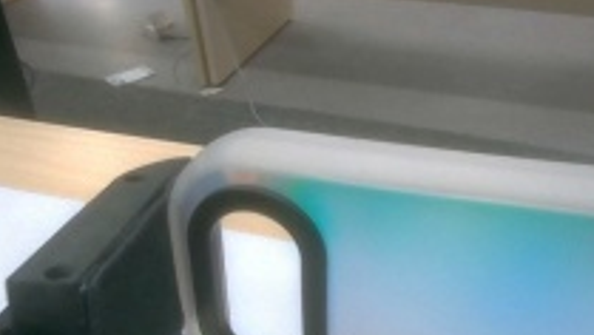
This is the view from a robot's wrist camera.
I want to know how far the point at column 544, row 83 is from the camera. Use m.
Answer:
1.738 m
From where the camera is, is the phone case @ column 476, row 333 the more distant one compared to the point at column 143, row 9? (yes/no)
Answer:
no
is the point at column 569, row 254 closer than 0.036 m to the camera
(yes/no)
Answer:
no
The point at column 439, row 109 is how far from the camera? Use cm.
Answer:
166.4 cm
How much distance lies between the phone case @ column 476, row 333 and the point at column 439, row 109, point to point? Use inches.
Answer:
64.6 in
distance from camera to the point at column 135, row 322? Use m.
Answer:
0.082 m
